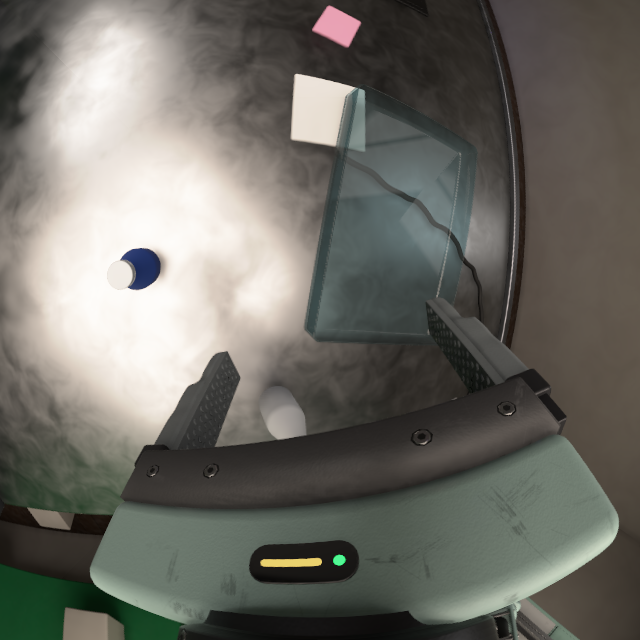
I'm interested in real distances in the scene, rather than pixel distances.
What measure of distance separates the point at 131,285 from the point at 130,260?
2.7cm

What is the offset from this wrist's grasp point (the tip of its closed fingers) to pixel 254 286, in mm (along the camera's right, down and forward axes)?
(-94, -58, 228)

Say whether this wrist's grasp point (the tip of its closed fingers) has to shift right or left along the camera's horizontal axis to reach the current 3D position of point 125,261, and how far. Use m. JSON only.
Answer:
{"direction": "left", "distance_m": 0.186}

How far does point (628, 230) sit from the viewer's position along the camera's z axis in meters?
1.012

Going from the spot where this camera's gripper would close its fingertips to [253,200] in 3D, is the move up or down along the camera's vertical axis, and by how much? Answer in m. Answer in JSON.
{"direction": "up", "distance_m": 0.171}

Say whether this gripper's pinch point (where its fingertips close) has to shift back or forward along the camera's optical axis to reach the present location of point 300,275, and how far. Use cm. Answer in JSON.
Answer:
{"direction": "forward", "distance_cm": 24.9}

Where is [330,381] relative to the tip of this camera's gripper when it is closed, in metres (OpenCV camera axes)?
(0.014, 0.090, 0.314)

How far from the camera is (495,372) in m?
0.080

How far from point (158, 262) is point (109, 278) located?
0.099 m

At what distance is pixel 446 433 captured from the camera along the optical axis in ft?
0.173

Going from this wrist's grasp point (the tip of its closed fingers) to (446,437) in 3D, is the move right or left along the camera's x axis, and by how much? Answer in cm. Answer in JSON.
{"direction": "right", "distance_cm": 2.2}

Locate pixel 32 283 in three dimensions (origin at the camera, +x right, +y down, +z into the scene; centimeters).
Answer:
(-39.8, -5.1, 24.7)

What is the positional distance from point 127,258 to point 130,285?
36 millimetres

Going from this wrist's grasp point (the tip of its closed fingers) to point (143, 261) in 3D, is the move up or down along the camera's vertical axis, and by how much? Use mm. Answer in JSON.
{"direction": "up", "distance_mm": 75}

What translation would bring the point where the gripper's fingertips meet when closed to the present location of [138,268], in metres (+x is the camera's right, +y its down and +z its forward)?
(-0.190, -0.065, 0.095)

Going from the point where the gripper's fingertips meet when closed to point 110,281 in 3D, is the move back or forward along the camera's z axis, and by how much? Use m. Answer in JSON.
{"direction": "forward", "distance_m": 0.062}

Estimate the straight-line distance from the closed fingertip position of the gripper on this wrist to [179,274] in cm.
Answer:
27.2

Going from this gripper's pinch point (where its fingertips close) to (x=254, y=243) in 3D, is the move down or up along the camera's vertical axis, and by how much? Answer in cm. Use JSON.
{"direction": "up", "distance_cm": 11.5}

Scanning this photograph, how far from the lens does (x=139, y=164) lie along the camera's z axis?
0.907 feet

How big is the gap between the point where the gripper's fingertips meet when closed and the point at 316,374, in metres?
0.310
